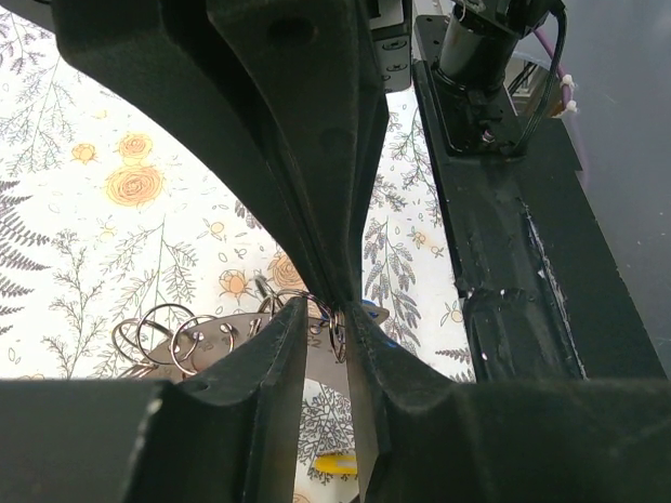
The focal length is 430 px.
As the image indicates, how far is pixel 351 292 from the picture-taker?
146mm

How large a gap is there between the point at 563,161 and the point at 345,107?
343mm

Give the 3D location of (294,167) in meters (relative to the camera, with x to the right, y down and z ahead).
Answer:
(-0.010, -0.021, 0.104)

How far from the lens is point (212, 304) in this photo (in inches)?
10.81

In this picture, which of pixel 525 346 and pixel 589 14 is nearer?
pixel 525 346

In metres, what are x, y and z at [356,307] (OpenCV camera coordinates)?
(0.006, 0.017, 0.130)

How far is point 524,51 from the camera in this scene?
1.444ft

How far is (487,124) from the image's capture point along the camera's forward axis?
1.219ft

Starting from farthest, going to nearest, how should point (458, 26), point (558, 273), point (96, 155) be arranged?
point (458, 26), point (96, 155), point (558, 273)

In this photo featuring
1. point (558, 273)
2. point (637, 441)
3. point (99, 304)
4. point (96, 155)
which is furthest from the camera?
point (96, 155)

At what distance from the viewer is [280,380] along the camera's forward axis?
7.8cm

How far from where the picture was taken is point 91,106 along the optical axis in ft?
1.178

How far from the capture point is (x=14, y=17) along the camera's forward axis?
1.360 ft

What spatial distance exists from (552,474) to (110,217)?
1.076ft

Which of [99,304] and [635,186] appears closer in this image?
[99,304]

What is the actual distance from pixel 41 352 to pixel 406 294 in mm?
231

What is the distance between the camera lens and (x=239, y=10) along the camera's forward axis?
64 millimetres

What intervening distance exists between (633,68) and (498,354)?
372 millimetres

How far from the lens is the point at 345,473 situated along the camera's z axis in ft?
0.751

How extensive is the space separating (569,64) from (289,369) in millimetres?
486

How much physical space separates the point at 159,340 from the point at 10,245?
132 mm

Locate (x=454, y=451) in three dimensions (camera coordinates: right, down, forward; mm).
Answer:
(9, 16, 33)

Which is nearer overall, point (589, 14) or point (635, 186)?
point (635, 186)
